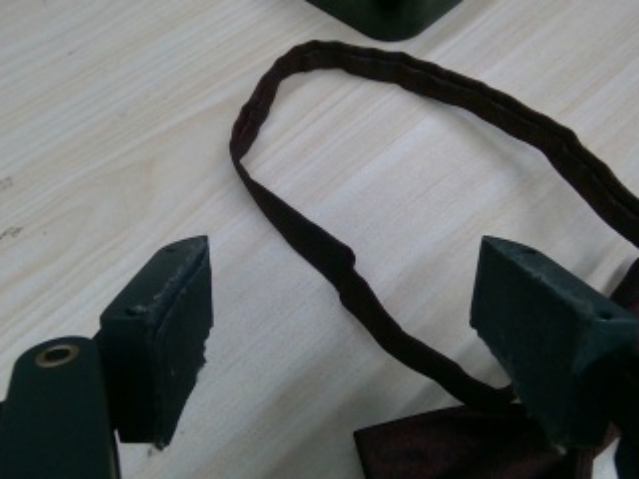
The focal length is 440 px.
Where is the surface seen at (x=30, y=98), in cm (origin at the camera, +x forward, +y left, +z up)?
(20.2, 13.8, 6.7)

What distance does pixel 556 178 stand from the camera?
164 mm

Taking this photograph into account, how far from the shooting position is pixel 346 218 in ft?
0.531

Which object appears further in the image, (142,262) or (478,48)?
(478,48)

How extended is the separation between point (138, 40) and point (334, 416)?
0.201 m

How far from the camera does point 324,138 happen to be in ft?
0.589

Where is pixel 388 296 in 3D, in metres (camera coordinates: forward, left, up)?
(0.147, -0.023, -0.019)

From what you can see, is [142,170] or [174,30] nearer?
[142,170]

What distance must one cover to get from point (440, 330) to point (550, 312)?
6.6 cm

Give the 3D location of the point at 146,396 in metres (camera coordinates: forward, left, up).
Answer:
(0.069, 0.028, -0.025)

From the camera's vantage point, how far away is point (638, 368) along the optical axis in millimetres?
68

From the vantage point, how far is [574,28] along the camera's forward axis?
20.1 cm

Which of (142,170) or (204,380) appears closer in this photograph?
(204,380)

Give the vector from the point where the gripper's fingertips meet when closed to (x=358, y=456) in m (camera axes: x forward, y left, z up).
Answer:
(0.012, -0.005, -0.055)

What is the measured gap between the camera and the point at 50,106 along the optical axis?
0.199 m

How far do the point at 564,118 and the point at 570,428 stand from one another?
143 mm

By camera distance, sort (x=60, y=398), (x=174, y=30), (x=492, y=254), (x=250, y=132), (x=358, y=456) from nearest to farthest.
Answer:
(x=60, y=398), (x=492, y=254), (x=358, y=456), (x=250, y=132), (x=174, y=30)

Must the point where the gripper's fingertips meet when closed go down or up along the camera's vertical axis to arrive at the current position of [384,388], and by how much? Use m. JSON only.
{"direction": "down", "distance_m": 0.038}

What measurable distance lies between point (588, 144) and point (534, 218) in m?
0.042

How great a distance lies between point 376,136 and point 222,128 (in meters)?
0.066

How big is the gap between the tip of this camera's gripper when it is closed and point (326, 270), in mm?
38

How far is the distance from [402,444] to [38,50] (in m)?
0.248

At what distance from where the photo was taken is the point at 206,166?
0.177 metres

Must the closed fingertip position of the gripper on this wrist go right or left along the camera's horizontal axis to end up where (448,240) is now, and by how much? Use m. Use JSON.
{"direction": "right", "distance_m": 0.040}

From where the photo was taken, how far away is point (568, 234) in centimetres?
15.4

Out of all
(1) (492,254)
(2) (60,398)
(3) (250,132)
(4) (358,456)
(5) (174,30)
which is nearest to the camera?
(2) (60,398)

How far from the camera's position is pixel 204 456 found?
0.127 meters
